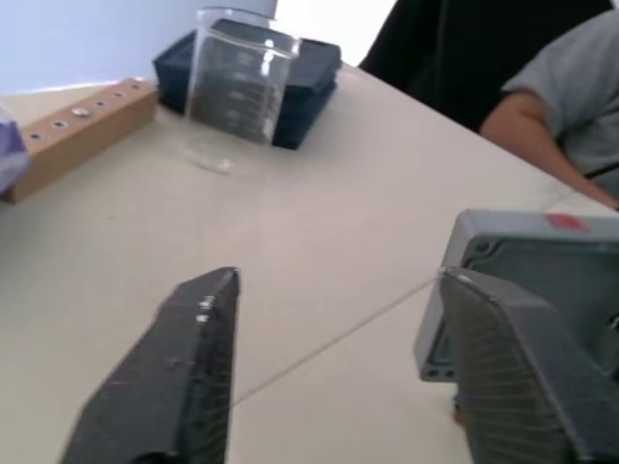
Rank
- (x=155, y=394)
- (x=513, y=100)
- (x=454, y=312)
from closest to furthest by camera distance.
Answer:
(x=155, y=394) → (x=454, y=312) → (x=513, y=100)

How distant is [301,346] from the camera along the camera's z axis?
1.159 feet

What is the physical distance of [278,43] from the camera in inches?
18.38

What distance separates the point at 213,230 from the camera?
17.21 inches

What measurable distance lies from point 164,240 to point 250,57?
166 mm

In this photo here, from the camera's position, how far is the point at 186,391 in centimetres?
6.2

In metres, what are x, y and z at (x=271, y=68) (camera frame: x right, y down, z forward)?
(-0.032, -0.136, 0.463)

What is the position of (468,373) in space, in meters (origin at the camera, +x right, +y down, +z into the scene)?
(0.025, 0.022, 0.087)

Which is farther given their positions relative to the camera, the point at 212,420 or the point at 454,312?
the point at 454,312

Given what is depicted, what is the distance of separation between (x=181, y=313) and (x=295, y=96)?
48.8cm

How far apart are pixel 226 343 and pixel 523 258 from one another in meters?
0.15

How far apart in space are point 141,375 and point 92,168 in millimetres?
436

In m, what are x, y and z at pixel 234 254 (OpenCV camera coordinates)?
(-0.057, 0.017, 0.418)

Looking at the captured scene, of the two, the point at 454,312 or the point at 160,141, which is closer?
the point at 454,312

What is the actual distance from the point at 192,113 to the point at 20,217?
0.18 m

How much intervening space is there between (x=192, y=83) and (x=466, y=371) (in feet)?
1.50

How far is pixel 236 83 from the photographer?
46.8cm

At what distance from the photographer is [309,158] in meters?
0.58

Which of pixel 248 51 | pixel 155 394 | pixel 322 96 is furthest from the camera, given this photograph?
pixel 322 96

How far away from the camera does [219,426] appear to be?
7.1cm

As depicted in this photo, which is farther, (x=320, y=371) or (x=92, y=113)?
(x=92, y=113)

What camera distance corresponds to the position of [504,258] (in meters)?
0.20

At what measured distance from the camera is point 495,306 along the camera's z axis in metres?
0.08
